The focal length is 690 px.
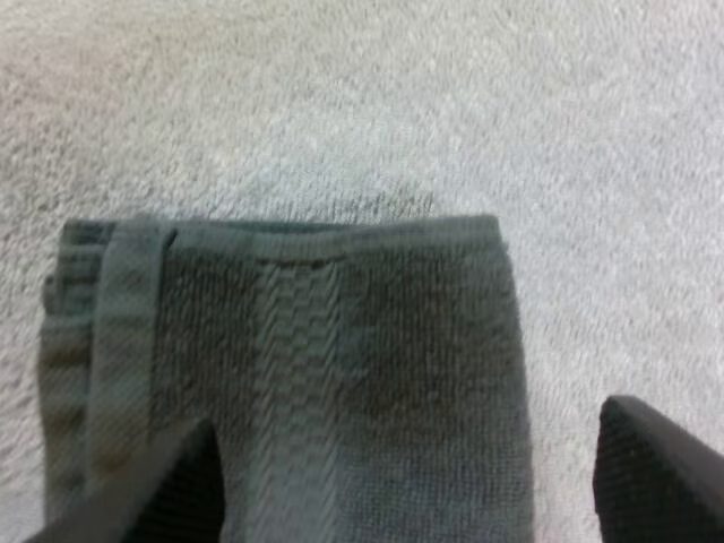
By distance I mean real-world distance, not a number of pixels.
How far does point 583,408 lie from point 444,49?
0.13 m

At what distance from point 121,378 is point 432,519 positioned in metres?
0.10

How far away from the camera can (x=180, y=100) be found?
0.23 meters

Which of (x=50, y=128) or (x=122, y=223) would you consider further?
(x=50, y=128)

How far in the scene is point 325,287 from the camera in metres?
0.20

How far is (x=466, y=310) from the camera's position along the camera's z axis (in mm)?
191

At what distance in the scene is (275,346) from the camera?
20.5cm

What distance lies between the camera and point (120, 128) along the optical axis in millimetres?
236

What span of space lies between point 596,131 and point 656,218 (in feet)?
0.12

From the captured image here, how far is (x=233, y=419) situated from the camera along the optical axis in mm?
204

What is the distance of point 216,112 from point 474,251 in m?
0.11

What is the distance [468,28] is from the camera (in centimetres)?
23.5

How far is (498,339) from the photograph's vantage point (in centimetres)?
19.4

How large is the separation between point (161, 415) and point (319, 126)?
0.11 metres

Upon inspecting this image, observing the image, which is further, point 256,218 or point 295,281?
point 256,218

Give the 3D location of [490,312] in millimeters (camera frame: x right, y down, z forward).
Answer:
(32, 8, 192)

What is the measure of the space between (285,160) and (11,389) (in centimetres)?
12.2

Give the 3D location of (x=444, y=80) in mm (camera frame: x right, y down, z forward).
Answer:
(23, -69, 235)

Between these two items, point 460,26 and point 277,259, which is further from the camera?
point 460,26

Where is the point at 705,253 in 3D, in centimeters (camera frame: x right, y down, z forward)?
(11.2, -1.0, 23.6)

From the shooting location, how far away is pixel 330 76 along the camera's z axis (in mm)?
235
